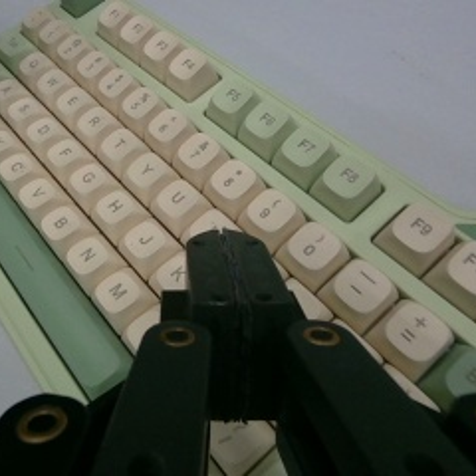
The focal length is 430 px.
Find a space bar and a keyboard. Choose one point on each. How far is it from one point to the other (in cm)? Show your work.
Space bar: at (80, 334), depth: about 14.0 cm
Keyboard: at (110, 147), depth: about 17.6 cm
Gap across the image: about 6.8 cm
Depth gap = 17.6 - 14.0 = 3.6 cm
Straight-line distance = sqrt(gap across the image^2 + depth gap^2) = sqrt(6.8^2 + 3.6^2) = 7.7 cm
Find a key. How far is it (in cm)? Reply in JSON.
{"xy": [473, 276], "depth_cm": 12.3}
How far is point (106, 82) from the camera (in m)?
0.193
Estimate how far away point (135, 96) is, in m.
0.184
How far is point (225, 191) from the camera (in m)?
0.155
